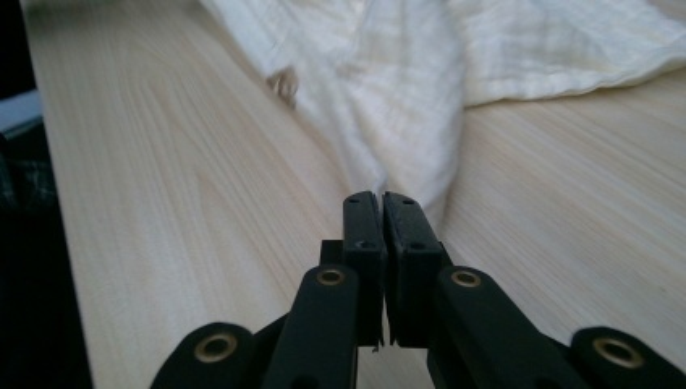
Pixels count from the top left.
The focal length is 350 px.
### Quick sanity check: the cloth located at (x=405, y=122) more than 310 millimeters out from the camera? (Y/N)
N.

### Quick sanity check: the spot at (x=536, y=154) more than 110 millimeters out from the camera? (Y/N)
Y.

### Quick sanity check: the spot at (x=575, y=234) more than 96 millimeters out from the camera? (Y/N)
Y.

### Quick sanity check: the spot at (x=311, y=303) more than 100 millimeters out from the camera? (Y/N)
N.

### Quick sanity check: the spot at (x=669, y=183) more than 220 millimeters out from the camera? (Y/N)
N.

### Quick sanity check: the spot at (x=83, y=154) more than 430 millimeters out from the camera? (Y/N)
N.

